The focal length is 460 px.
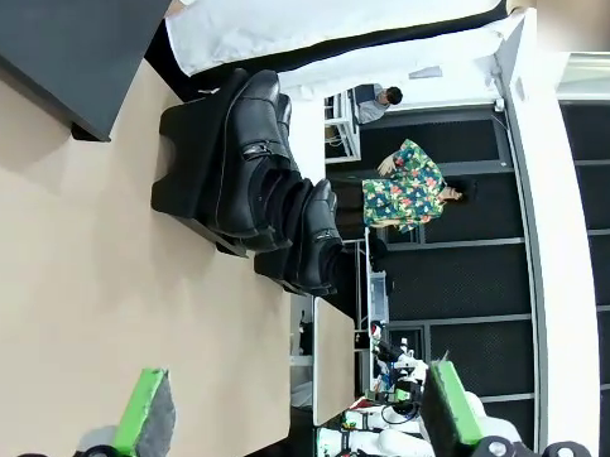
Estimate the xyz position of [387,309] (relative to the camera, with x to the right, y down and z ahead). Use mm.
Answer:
(897, 884, 4889)

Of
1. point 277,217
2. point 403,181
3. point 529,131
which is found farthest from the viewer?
point 529,131

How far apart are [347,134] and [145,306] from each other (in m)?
3.73

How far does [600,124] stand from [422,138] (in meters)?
2.15

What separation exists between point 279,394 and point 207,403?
40.8 cm

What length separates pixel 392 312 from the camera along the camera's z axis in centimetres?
491.2

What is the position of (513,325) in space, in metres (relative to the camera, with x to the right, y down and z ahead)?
(2.230, 1.013, 4.478)

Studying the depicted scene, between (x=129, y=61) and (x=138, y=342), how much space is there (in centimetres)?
34.1

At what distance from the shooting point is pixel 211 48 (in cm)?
70.1

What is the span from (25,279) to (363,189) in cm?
293.0

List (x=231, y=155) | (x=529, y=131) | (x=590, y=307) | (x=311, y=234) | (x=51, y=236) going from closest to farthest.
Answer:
(x=51, y=236)
(x=231, y=155)
(x=311, y=234)
(x=590, y=307)
(x=529, y=131)

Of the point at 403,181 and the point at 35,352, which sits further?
the point at 403,181

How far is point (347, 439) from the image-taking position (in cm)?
205.1

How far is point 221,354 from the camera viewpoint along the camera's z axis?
78.3cm

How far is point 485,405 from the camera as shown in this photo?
14.510 feet

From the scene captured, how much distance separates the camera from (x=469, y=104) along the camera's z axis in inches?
195.78

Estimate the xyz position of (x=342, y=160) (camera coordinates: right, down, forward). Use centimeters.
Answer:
(38.1, -68.1, 457.1)

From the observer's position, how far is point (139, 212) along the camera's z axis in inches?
22.79

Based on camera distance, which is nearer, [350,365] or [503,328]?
[350,365]

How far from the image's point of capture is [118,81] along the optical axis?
0.42 meters

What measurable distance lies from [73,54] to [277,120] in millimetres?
385

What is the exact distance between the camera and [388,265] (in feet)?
16.40
